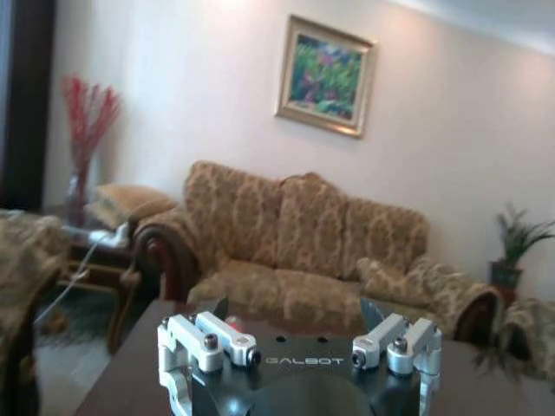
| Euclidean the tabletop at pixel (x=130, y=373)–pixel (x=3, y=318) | 0.5 m |
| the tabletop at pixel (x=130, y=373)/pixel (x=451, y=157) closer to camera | the tabletop at pixel (x=130, y=373) |
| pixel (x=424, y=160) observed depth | 2.7 m |
